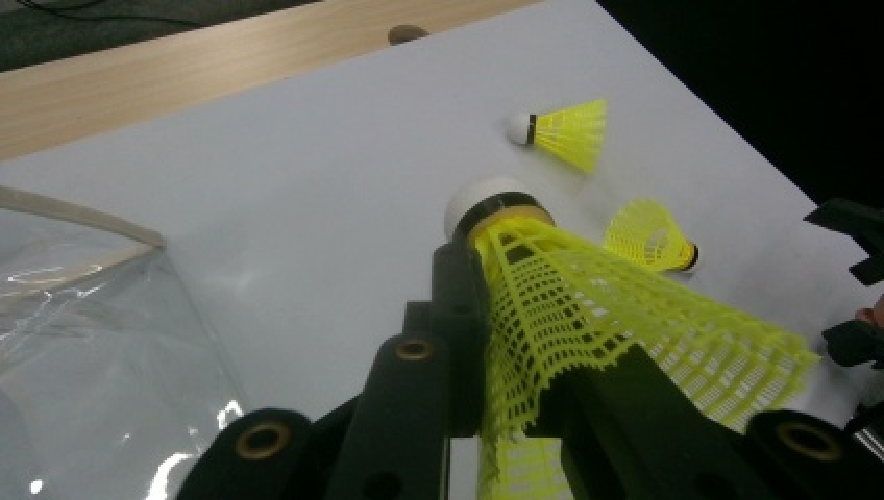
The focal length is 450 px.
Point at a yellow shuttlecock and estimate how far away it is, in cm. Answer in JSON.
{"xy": [645, 238], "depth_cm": 37.6}
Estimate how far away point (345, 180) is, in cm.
35.4
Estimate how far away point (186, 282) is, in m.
0.290
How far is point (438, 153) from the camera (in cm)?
38.9
